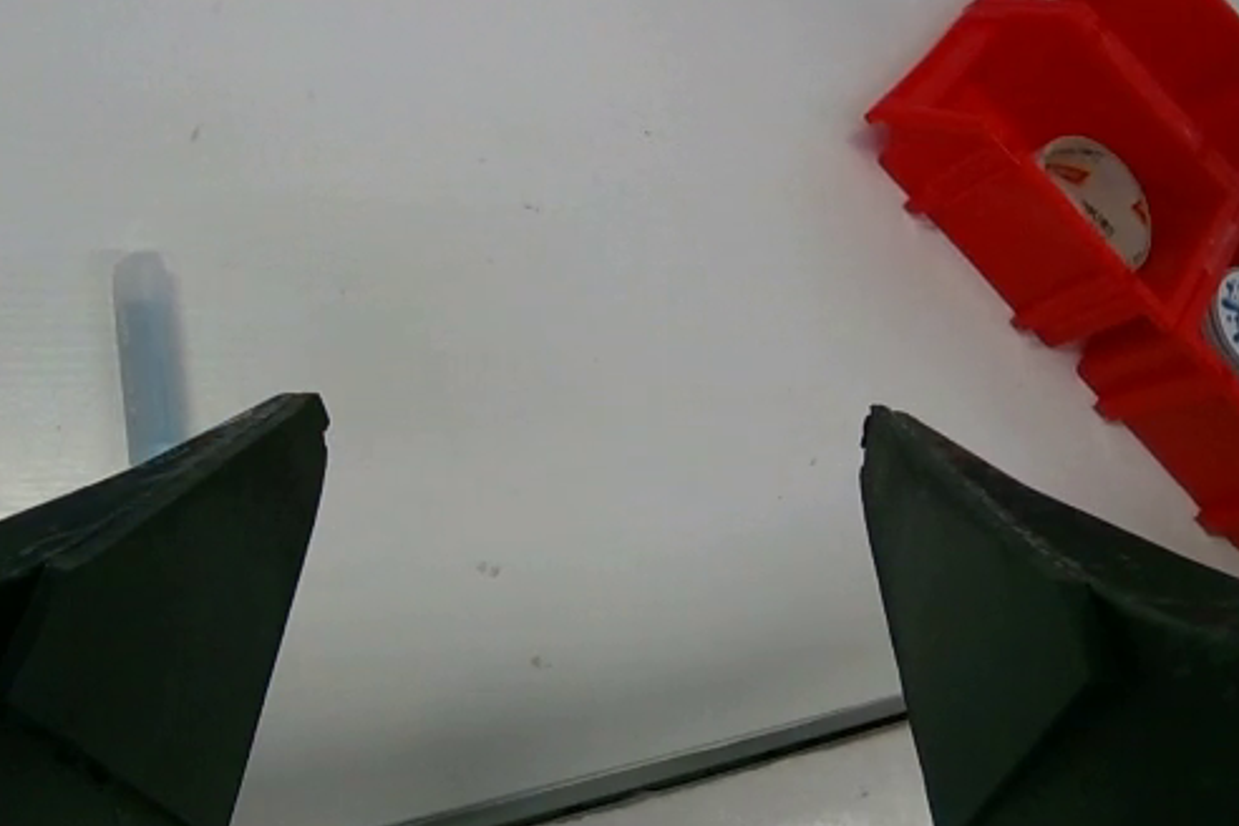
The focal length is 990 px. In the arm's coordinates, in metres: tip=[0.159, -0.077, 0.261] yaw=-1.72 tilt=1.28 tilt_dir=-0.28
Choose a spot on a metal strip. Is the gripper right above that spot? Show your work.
Metal strip: pixel (603, 794)
Spot straight below the gripper: (331, 581)
Gap right in the image ≈ 0.112 m
Gap up in the image ≈ -0.075 m
Image right, in the arm's axes = (cos(yaw), sin(yaw)) = (cos(-1.72), sin(-1.72)) = (-0.149, -0.989)
Image up, in the arm's axes = (-sin(yaw), cos(yaw)) = (0.989, -0.149)
Move = gap right * image right + gap up * image up = 0.112 * (-0.149, -0.989) + (-0.075) * (0.989, -0.149) = (-0.091, -0.100) m
Goal = tip + move = (0.159, -0.077) + (-0.091, -0.100) = (0.068, -0.177) m
Distance to move = sqrt((-0.091)^2 + (-0.100)^2) = 0.135 m
Lined up (within 0.02 m)? 0.135 >= 0.02, so no
